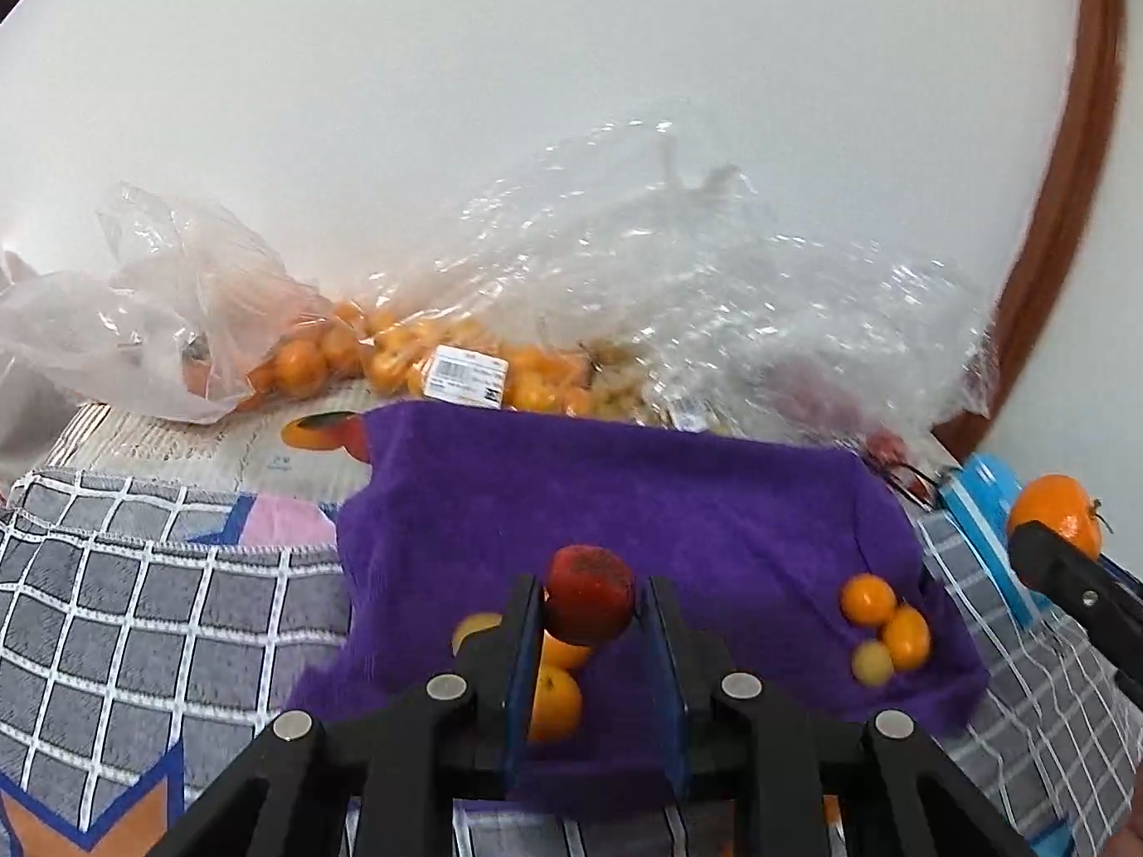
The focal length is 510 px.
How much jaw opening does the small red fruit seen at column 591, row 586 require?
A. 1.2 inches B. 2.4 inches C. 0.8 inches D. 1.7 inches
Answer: C.
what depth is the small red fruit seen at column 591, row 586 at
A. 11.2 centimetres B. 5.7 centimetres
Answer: A.
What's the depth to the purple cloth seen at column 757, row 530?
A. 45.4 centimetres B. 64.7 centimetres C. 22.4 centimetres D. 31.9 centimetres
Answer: D.
